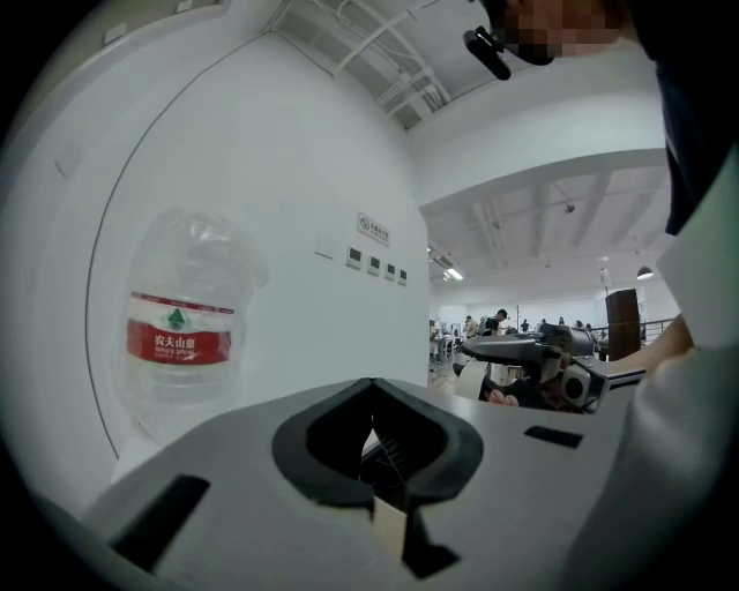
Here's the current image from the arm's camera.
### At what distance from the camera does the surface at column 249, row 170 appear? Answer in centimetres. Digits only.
45.5

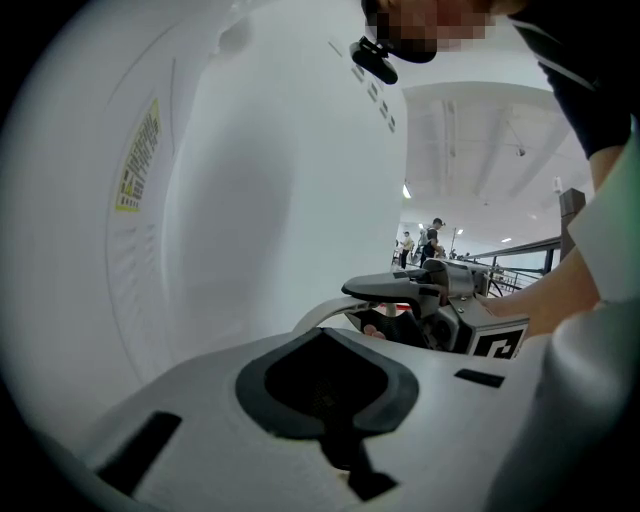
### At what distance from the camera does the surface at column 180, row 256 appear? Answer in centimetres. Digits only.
19.0

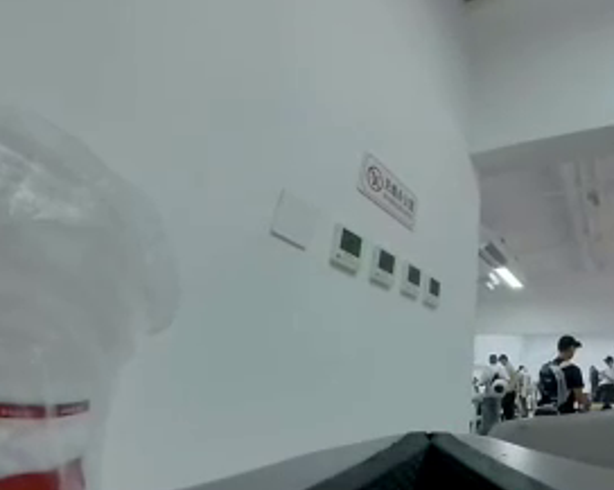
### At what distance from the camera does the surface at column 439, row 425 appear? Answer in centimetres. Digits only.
85.8

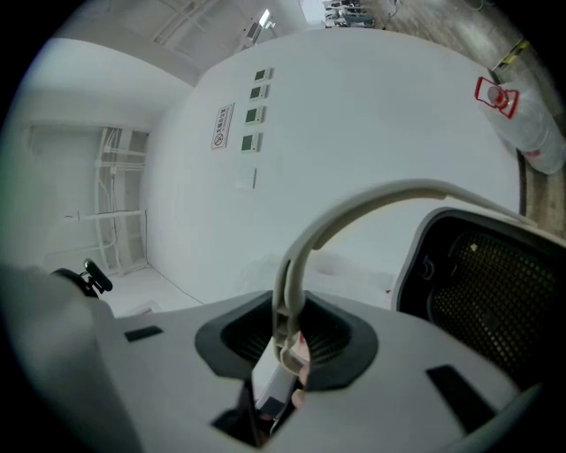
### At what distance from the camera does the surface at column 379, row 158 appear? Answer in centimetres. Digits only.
33.1

